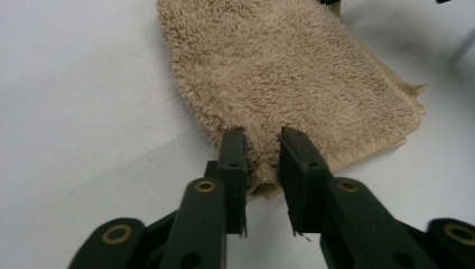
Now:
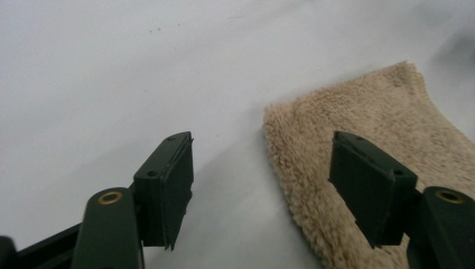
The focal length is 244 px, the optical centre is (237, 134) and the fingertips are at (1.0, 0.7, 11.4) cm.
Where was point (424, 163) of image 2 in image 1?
[316, 55]
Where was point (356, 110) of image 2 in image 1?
[261, 2]
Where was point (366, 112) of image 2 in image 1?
[271, 6]
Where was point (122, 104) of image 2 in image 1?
out of view
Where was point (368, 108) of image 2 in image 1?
[273, 2]
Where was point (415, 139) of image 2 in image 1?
[311, 33]
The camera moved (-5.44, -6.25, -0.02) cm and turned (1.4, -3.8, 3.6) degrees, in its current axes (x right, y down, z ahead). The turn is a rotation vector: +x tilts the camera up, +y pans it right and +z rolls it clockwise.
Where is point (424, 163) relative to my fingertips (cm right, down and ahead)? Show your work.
In image 1: (316, 55)
Lens distortion: small
Corrected for the turn = (316, 55) rotated by (-1.4, 3.8, -3.6) degrees = (329, 54)
Disparity in y = 54 - 163 = -109 px
Pixels from centre = 54 - 134 = -80 px
Depth = (focal length · move down - pixels from centre · move ahead) / disparity = (244 · (-6.25) - (-80) · (-0.02)) / (-109) = (-1525 - 1.6) / (-109) = -1526.6 / (-109) = 14.0 cm
Right of the camera = (x - centre x) · depth / focal length = (424 - 237) · 14.0 / 244 = 10.7 cm
Down from the camera = (y - centre y) · depth / focal length = (163 - 134) · 14.0 / 244 = 1.7 cm
Offset = (right, down, depth) - fingertips = (10.7, 1.7, 14.0) - (1.0, 0.7, 11.4) = (9.7, 1.0, 2.6) cm
Between the fingers? no
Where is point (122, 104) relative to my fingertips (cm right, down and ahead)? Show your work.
In image 1: out of view, so can't triangulate
Depth ≈ 14.6 cm
Right of the camera = (x - centre x) · depth / focal length = (122 - 237) · 14.6 / 244 = -6.9 cm
Down from the camera = (y - centre y) · depth / focal length = (104 - 134) · 14.6 / 244 = -1.8 cm
Offset = (right, down, depth) - fingertips = (-6.9, -1.8, 14.6) - (1.0, 0.7, 11.4) = (-7.9, -2.5, 3.2) cm
Between the fingers? no
